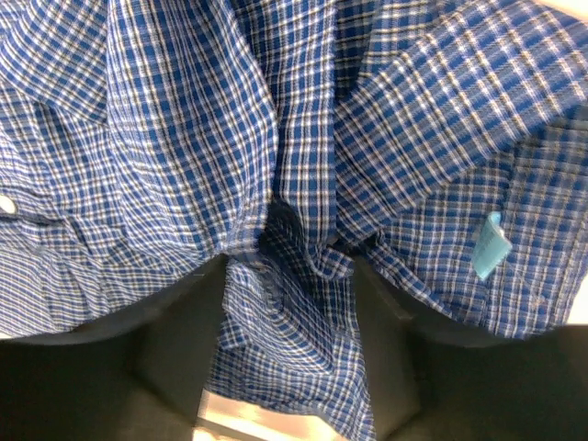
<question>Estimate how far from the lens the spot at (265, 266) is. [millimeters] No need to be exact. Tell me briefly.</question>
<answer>Around 144 mm.</answer>
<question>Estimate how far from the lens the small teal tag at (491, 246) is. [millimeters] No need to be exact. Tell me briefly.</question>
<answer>Around 143 mm.</answer>
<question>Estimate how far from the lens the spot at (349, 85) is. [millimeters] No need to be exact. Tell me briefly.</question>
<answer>Around 148 mm.</answer>
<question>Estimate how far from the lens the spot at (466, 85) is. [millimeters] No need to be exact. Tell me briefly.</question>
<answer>Around 118 mm.</answer>
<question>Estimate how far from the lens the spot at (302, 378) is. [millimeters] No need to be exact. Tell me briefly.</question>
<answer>Around 227 mm.</answer>
